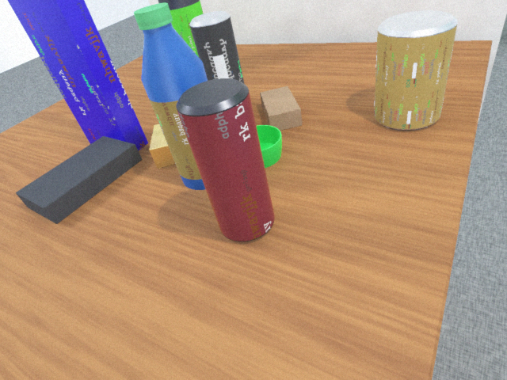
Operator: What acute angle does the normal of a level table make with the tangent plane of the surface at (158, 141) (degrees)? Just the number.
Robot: 90
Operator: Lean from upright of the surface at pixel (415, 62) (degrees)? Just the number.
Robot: 0
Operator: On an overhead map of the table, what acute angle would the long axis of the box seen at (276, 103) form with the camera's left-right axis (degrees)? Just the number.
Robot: 82
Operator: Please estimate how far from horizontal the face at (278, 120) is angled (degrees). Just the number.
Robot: 90
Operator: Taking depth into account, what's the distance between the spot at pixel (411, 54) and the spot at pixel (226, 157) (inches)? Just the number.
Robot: 8.9
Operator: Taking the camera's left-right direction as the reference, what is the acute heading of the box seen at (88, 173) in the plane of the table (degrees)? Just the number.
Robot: 56
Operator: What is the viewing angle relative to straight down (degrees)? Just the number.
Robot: 51
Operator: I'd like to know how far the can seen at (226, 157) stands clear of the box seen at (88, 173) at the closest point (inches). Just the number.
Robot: 6.9
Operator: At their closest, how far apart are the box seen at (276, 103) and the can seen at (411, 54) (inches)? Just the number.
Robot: 3.5
